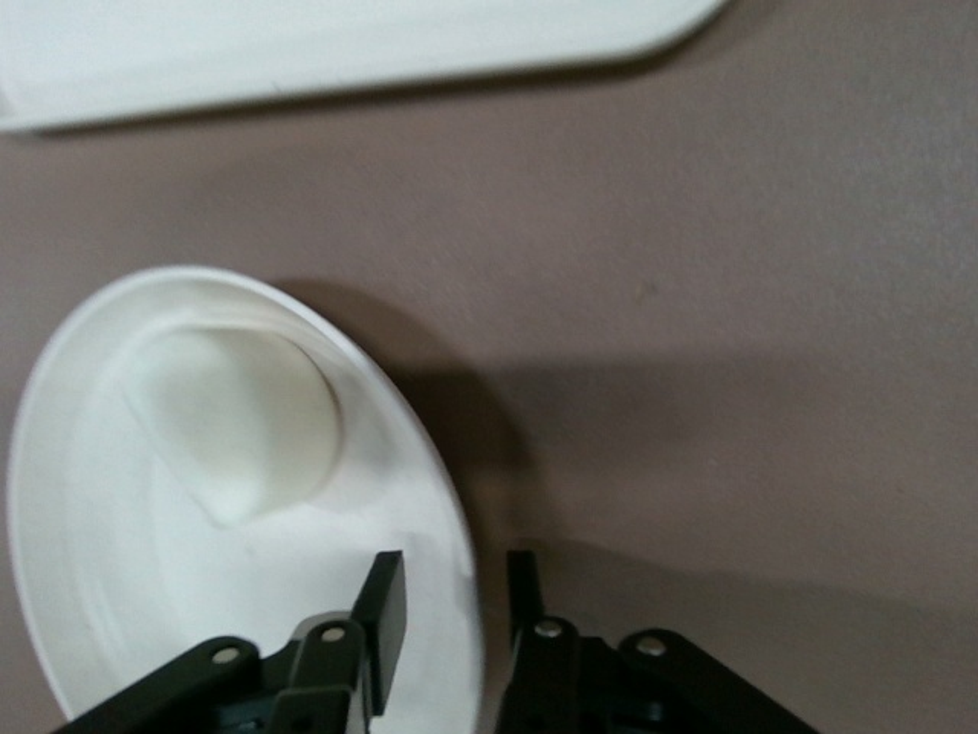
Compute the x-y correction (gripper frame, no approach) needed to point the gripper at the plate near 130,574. The alignment correction needed for the plate near 130,574 in the gripper frame is 130 millimeters to the left and 28 millimeters down.
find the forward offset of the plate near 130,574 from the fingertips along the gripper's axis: Projected onto the approach axis, the distance from the fingertips to the plate near 130,574 comes to 64 millimeters.
